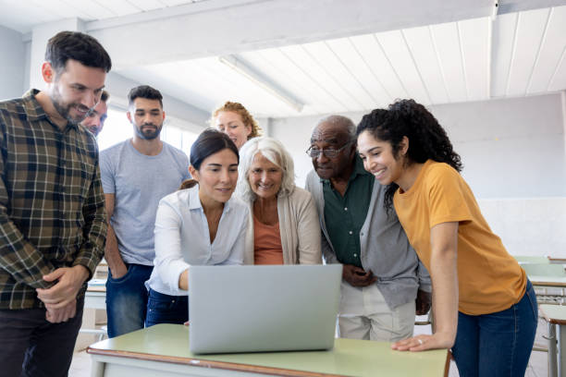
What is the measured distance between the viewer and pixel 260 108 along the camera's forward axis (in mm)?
6980

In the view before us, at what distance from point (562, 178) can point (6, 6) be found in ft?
22.0

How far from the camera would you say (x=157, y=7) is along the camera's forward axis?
351 centimetres

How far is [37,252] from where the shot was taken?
1.26 metres

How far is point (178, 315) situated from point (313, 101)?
515 cm

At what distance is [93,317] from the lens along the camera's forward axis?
3.75 meters

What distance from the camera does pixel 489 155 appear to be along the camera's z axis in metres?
6.37

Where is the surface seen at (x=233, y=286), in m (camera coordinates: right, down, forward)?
(-0.11, 0.22, 1.00)

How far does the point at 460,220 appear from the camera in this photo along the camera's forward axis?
1.23 meters

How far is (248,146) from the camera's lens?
184cm

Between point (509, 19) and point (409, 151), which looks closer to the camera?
point (409, 151)

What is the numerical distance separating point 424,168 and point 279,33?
85.1 inches

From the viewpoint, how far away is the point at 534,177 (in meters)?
6.13

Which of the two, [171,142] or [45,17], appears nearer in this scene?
[45,17]

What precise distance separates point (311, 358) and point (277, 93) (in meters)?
4.98

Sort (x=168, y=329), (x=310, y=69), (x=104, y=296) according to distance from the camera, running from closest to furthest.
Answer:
(x=168, y=329) < (x=104, y=296) < (x=310, y=69)

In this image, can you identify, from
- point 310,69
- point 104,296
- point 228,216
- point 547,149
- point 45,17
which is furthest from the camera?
point 547,149

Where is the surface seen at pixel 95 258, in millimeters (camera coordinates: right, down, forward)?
(-627, 234, 1463)

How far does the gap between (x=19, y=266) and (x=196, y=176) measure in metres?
0.66

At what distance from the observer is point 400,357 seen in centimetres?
111

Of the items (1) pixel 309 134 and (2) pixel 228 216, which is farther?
(1) pixel 309 134

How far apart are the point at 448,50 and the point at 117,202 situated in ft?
12.2

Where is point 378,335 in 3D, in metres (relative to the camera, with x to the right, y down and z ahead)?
(0.38, 0.59, 1.74)
